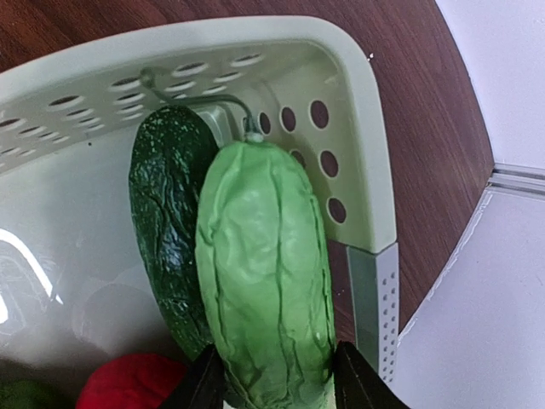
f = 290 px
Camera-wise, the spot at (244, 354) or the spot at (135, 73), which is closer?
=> the spot at (135, 73)
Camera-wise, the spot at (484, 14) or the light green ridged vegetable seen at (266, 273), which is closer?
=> the light green ridged vegetable seen at (266, 273)
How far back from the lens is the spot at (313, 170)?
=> 89 mm
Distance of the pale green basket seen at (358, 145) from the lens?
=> 71 mm
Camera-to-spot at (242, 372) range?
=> 76 mm
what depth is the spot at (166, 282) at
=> 86 mm
